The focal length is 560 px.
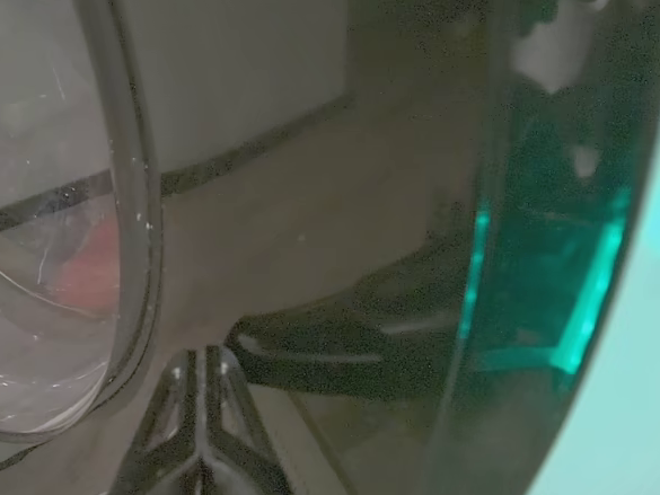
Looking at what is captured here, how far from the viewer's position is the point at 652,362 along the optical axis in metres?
0.11

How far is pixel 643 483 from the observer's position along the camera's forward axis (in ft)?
0.40

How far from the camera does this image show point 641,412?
0.378 feet

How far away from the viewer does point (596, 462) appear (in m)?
0.12
